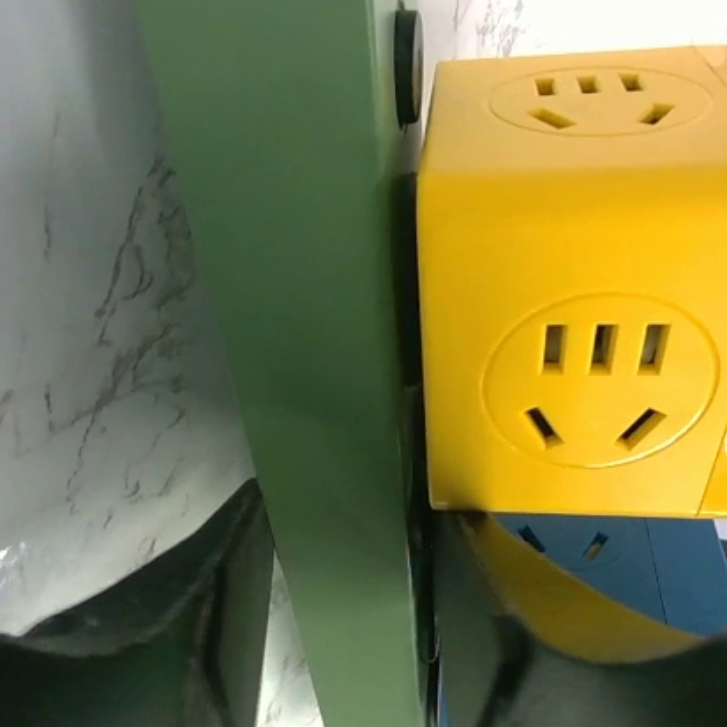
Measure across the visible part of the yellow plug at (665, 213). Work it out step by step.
Actual size ≈ 7.5 cm
Endpoints: (665, 50), (665, 514)
Size in the image = 514 - 50 = 464 px
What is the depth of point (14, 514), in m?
0.12
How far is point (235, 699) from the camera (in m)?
0.10
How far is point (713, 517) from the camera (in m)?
0.11
